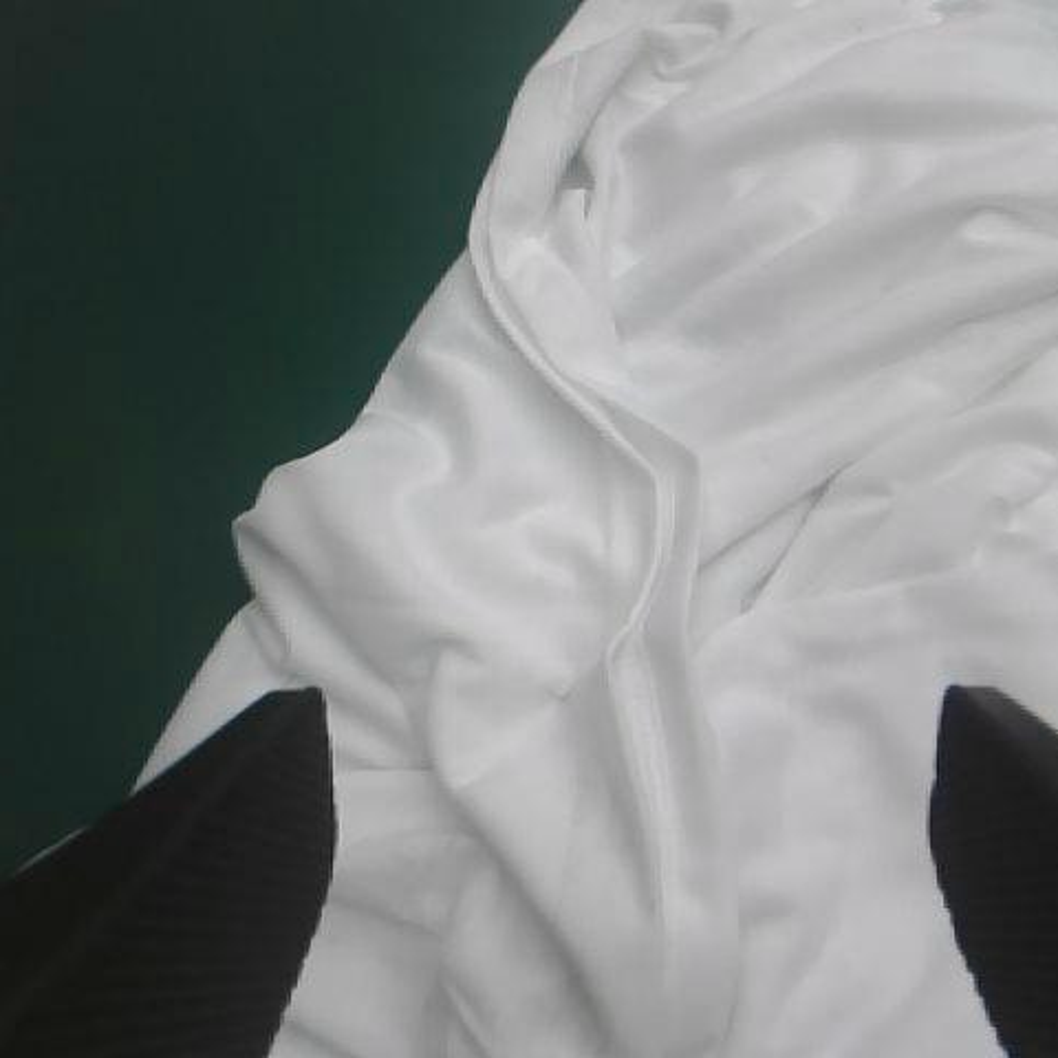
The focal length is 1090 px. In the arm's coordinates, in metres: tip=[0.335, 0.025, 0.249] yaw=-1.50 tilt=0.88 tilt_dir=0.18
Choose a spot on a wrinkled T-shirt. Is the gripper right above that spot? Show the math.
Wrinkled T-shirt: pixel (792, 441)
Spot straight below the gripper: (693, 939)
Error right in the image ≈ 0.032 m
Error up in the image ≈ 0.140 m
Image right, in the arm's axes = (cos(yaw), sin(yaw)) = (cos(-1.50), sin(-1.50)) = (0.071, -0.997)
Image up, in the arm's axes = (-sin(yaw), cos(yaw)) = (0.997, 0.071)
Move = error right × image right + error up × image up = 0.032 × (0.071, -0.997) + 0.140 × (0.997, 0.071) = (0.142, -0.022) m
Goal = tip + move = (0.335, 0.025) + (0.142, -0.022) = (0.477, 0.003) m
Length of the move = √(0.142² + (-0.022)²) = 0.144 m
Lined up (within 0.02 m)? 0.144 ≥ 0.02, so no
